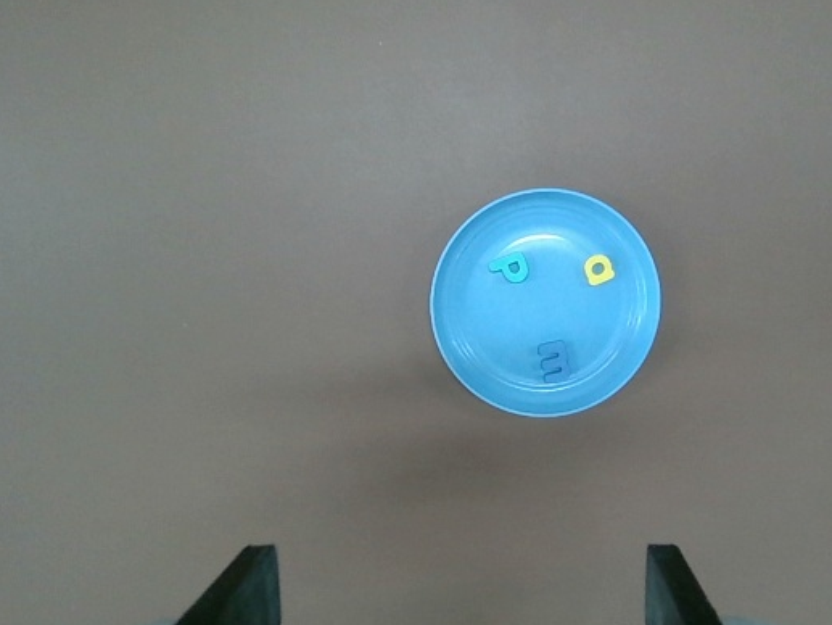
**How far away is the blue plate located at (467, 331) from the hand's fingertips?
Options: 69.1 centimeters | 221.9 centimeters | 38.6 centimeters | 123.9 centimeters**
38.6 centimeters

